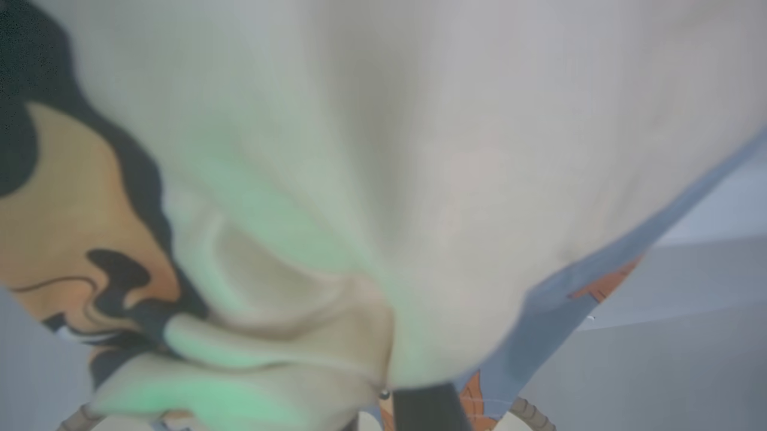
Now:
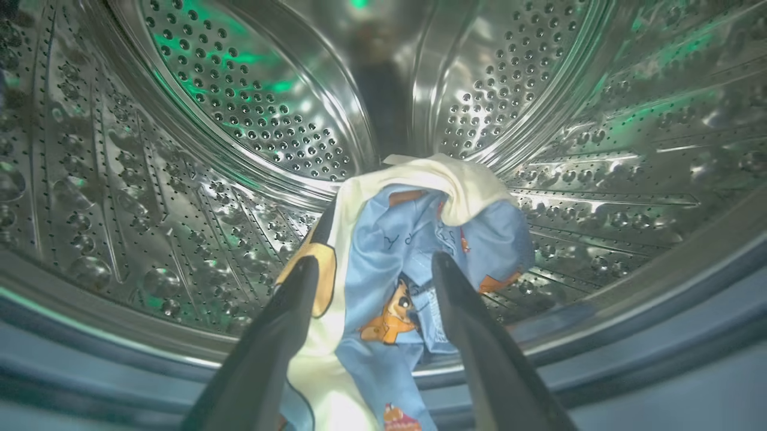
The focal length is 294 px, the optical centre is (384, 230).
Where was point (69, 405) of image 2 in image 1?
out of view
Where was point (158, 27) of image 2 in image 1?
out of view
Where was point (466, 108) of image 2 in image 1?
out of view
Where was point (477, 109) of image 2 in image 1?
out of view
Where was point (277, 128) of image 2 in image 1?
out of view
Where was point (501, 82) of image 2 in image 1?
out of view
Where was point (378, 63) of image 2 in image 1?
out of view
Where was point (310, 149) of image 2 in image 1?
out of view
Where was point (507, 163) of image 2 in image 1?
out of view
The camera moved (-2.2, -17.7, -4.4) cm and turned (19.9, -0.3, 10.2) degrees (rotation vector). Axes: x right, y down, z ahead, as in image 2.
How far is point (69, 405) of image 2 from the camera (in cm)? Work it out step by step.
Same point in image 1: out of view, so can't triangulate
Estimated depth ≈ 10.3 cm
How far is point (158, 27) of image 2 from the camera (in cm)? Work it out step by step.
Same point in image 1: out of view, so can't triangulate
Estimated depth ≈ 28.3 cm
